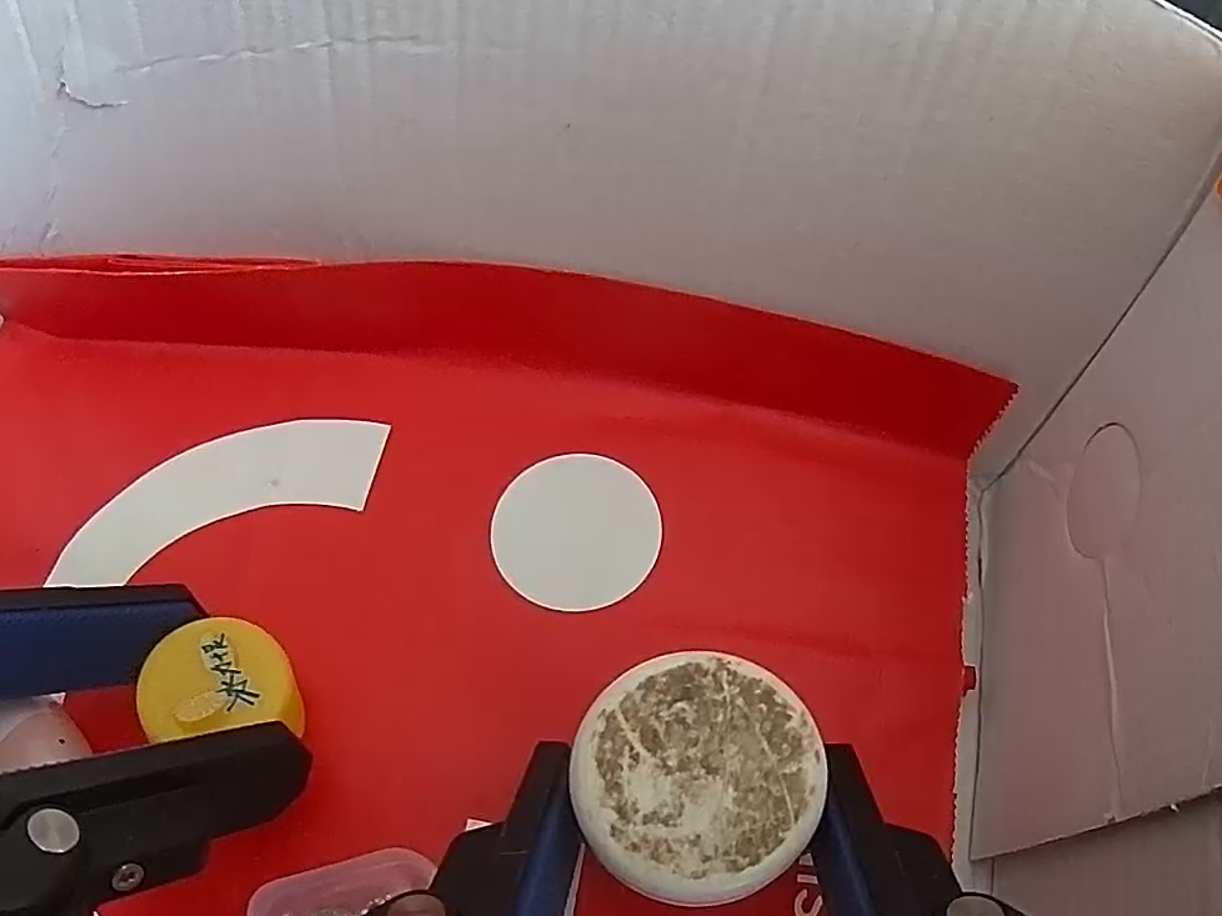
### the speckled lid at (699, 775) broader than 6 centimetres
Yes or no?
No

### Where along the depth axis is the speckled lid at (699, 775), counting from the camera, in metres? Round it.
About 0.10 metres

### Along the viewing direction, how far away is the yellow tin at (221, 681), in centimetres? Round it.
About 11 centimetres

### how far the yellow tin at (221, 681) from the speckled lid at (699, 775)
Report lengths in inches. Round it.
About 3 inches

